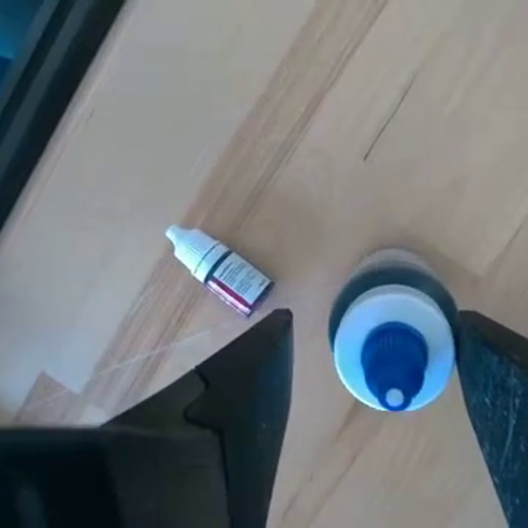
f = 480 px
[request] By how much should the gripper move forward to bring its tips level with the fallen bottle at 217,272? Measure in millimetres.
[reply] 77
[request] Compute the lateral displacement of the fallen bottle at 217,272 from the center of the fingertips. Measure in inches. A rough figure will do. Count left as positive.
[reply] 2
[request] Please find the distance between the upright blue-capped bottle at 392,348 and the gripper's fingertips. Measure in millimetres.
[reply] 18
